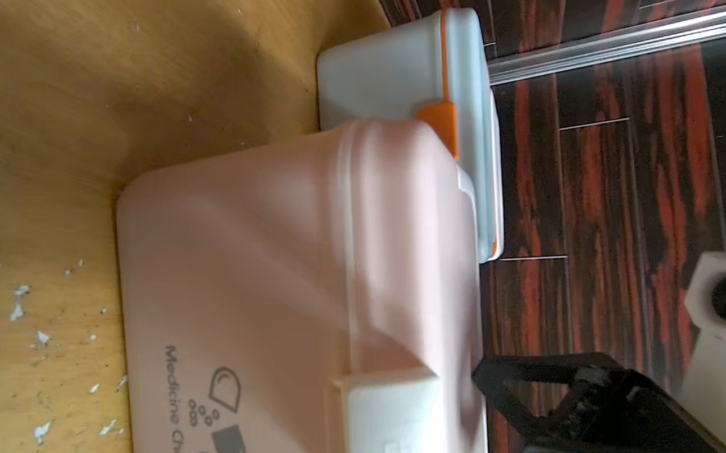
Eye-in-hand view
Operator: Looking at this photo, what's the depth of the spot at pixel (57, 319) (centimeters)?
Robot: 15.7 cm
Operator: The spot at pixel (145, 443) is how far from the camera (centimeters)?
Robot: 17.2 cm
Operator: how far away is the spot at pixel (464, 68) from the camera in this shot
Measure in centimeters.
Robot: 33.4 cm
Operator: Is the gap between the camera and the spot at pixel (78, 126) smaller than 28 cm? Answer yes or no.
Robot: Yes
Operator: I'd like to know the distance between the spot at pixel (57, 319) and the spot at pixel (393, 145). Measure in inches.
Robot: 6.1 in
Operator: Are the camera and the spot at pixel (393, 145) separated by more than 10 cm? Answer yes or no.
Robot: Yes
